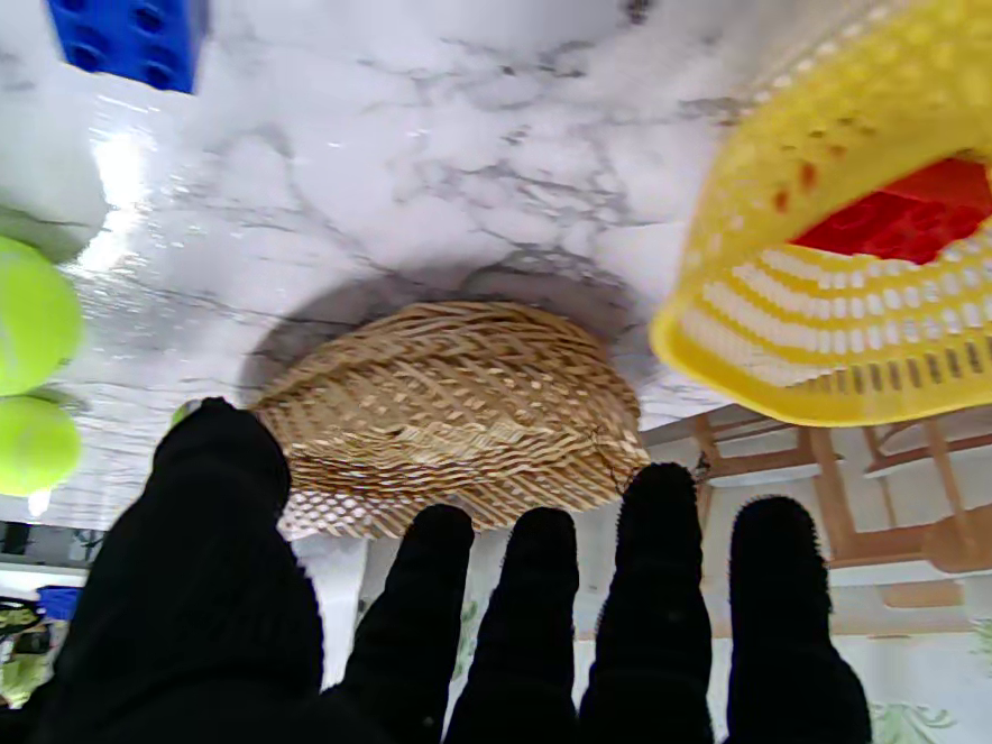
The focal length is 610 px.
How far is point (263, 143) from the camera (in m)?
0.204
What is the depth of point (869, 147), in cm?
13.0
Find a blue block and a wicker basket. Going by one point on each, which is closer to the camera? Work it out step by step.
Blue block: pixel (128, 38), depth: about 14.4 cm
Wicker basket: pixel (451, 415), depth: about 25.9 cm
Comparison: 14.4 < 25.9
Closer to the camera: blue block
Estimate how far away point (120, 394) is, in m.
0.405
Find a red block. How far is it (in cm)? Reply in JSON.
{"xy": [900, 213], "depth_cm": 20.2}
